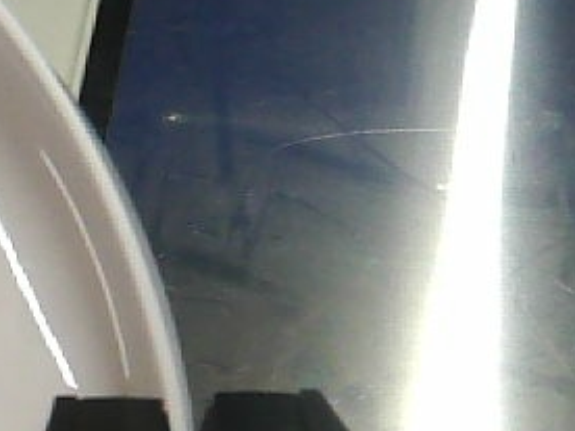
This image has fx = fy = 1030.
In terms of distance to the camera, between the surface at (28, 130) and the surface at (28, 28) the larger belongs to the surface at (28, 28).
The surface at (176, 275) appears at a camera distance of 33.7 centimeters.
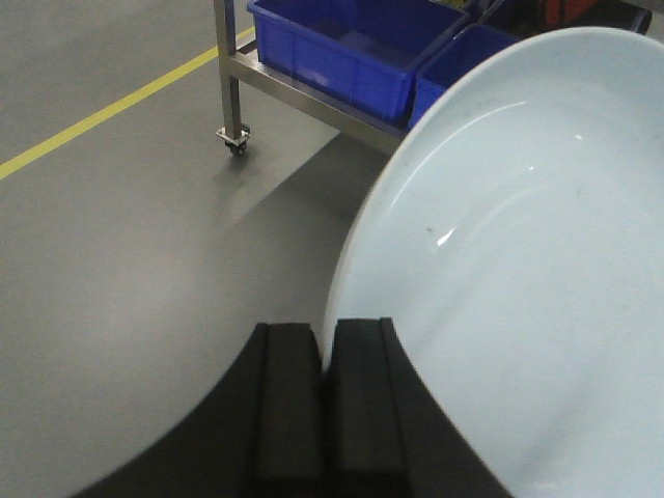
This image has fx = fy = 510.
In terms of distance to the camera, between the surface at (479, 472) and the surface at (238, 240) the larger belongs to the surface at (238, 240).
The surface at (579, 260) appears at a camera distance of 16.8 centimeters.
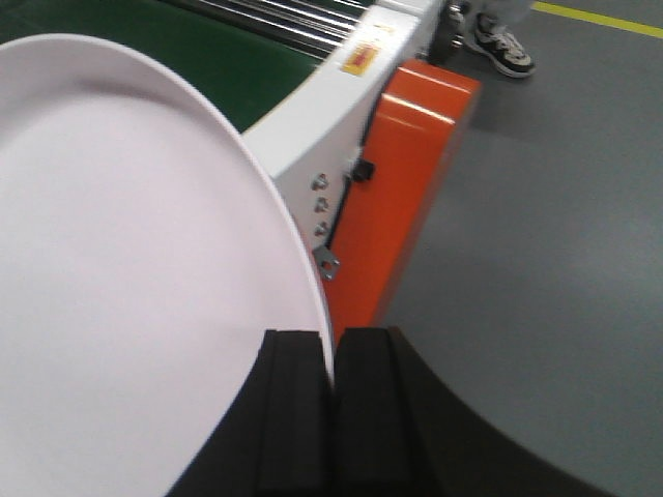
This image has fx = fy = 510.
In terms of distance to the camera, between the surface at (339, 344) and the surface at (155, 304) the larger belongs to the surface at (155, 304).
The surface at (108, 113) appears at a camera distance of 16.1 centimeters.
